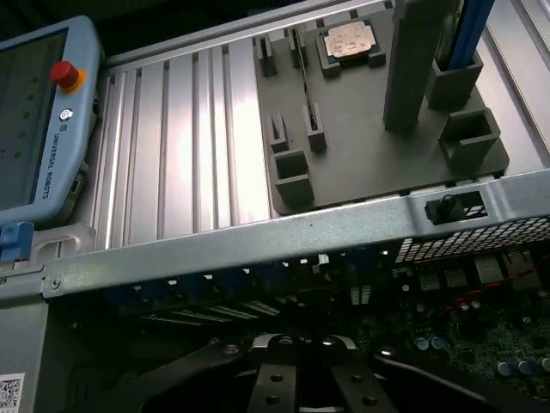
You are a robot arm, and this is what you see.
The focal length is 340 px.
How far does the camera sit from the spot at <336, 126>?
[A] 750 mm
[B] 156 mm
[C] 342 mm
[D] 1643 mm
[C] 342 mm
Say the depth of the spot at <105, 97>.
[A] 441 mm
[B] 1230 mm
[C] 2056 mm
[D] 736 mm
[A] 441 mm
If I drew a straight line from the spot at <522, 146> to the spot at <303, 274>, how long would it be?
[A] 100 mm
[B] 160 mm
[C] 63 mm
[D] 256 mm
[D] 256 mm
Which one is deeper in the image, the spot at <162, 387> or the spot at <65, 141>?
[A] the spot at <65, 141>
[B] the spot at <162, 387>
[A] the spot at <65, 141>
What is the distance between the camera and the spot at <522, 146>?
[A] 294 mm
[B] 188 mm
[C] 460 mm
[A] 294 mm
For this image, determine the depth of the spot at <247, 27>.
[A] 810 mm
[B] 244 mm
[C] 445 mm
[C] 445 mm
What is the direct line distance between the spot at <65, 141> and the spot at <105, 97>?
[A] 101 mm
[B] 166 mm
[A] 101 mm
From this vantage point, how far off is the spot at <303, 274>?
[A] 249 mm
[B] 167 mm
[B] 167 mm
